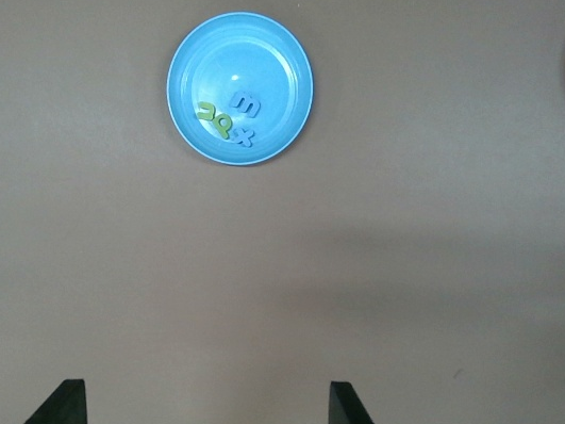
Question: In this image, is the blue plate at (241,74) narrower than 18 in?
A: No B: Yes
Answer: B

